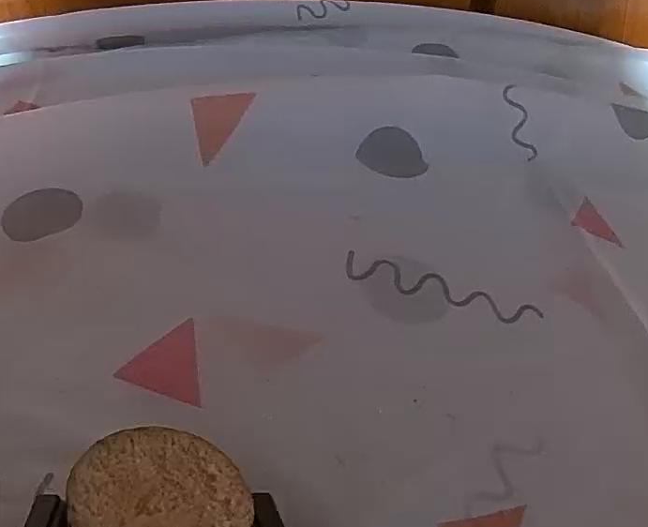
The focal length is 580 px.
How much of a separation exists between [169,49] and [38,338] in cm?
20.7

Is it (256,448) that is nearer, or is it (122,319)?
(256,448)

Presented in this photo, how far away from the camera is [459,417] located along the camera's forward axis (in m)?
0.147

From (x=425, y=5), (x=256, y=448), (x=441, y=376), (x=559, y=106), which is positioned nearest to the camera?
(x=256, y=448)

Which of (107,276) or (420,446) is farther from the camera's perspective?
(107,276)

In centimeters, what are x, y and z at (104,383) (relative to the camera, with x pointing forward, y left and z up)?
(14.1, 5.7, -3.1)

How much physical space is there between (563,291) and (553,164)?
0.260 ft

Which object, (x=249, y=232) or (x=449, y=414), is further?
(x=249, y=232)

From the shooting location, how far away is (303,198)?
0.212 meters

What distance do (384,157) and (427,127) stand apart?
0.086 ft

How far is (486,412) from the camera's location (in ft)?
0.489

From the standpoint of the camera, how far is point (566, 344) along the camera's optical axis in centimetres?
17.3

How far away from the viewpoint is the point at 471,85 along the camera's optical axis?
243 millimetres

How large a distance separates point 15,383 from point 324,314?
0.297 feet

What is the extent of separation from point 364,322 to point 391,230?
4.6 cm

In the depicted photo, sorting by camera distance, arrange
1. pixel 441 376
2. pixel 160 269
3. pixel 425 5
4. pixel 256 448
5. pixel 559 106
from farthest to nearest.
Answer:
pixel 425 5 > pixel 559 106 > pixel 160 269 > pixel 441 376 > pixel 256 448

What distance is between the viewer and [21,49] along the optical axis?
12.01 inches

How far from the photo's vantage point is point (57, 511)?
9.2 cm

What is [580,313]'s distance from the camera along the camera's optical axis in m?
0.185

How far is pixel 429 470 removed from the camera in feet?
0.438

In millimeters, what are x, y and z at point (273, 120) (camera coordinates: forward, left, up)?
(224, 18, 56)

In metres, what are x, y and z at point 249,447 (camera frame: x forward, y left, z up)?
(0.132, 0.017, -0.044)

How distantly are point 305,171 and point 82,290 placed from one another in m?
0.099
